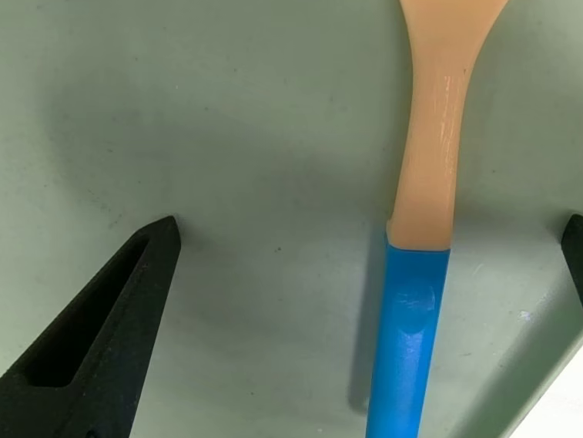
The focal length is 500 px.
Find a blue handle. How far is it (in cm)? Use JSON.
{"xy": [414, 267], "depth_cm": 11.2}
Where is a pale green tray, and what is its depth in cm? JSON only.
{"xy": [58, 109], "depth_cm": 10.9}
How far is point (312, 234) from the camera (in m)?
0.124
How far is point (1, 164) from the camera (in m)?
0.116
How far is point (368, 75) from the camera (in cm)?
10.4
